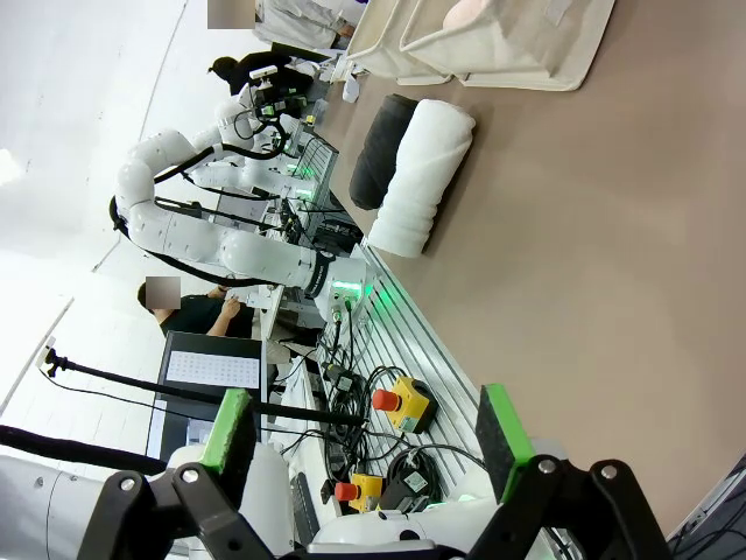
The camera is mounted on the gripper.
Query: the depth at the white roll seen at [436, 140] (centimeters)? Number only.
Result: 52
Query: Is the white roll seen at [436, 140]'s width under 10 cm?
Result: Yes
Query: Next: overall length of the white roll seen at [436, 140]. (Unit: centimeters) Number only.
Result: 22
